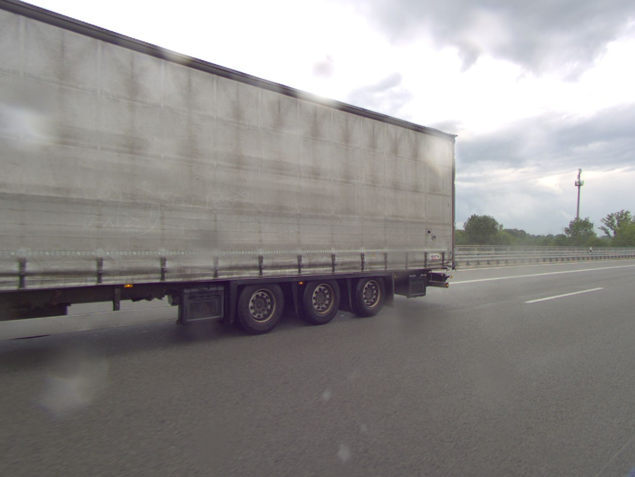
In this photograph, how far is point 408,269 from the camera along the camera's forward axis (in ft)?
33.3

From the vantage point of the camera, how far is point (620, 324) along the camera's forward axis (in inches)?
314

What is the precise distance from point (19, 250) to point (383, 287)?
20.6 feet

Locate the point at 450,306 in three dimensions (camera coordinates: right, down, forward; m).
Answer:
(3.01, 1.49, 9.81)

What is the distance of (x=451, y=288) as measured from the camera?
1290 centimetres

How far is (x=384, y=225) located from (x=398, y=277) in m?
1.21

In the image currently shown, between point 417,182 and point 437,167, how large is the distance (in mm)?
876

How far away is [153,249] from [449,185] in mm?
7205

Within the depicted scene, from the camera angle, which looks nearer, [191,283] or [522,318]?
[191,283]

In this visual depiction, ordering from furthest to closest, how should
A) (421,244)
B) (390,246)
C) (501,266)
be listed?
1. (501,266)
2. (421,244)
3. (390,246)

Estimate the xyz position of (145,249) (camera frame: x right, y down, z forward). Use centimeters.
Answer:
(-224, 14, 556)

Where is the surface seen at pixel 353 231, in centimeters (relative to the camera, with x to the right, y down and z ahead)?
(67, -13, 811)

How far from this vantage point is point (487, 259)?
30.7m

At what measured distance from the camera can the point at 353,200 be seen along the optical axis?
808 centimetres

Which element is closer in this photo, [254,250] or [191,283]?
[191,283]

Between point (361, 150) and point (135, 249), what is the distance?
4.64 metres

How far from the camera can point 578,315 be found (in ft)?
28.6

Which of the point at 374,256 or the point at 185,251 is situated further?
the point at 374,256

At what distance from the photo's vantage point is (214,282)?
6.42 meters

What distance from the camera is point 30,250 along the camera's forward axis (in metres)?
4.71

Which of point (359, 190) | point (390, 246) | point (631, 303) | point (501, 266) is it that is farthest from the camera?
point (501, 266)

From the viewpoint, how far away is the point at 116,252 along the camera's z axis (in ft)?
17.4

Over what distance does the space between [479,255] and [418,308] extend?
64.3ft
